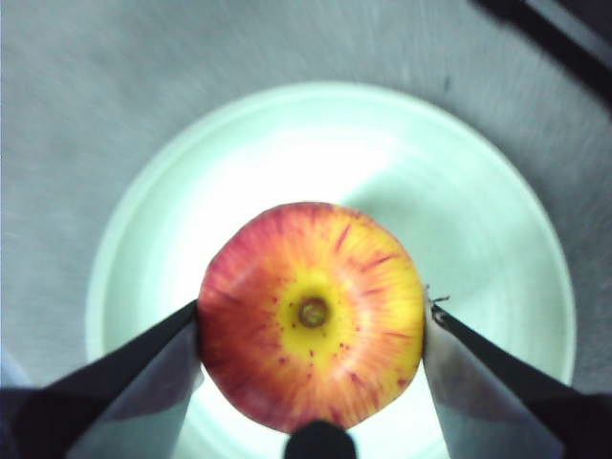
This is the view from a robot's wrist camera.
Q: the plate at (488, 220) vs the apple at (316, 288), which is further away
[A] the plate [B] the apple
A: A
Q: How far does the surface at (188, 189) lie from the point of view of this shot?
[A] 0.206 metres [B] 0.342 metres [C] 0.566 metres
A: A
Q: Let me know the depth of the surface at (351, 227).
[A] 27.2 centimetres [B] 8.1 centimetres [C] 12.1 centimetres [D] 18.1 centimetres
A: C
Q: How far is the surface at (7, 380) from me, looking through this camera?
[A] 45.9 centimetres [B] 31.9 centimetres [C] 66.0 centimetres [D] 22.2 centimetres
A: D
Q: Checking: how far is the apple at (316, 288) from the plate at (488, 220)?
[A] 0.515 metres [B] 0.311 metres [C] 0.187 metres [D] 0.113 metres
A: D
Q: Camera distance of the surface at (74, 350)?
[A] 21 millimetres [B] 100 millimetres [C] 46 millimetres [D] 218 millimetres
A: D
